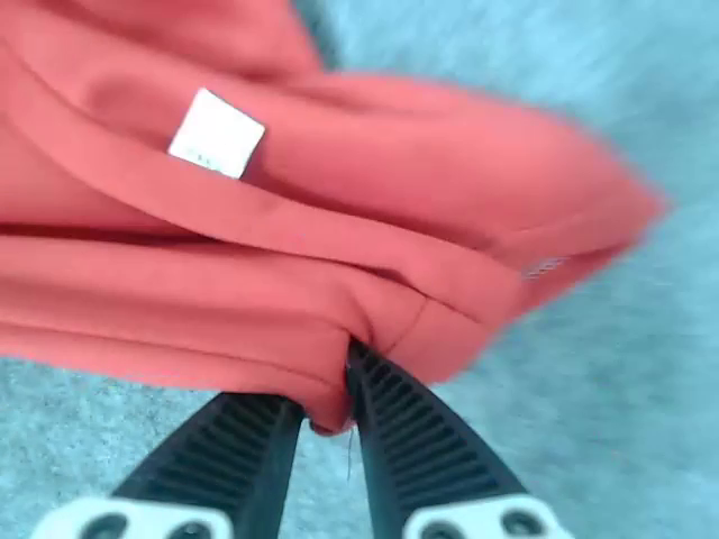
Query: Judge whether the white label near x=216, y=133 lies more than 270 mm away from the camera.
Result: no
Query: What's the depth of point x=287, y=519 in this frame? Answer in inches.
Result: 6.9 in from the camera.
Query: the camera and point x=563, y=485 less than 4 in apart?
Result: no
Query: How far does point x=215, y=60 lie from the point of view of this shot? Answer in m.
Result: The camera is 0.125 m from point x=215, y=60.
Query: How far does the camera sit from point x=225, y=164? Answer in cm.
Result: Close to 12.6 cm.
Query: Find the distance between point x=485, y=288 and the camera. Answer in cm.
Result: I'd say 13.9 cm.
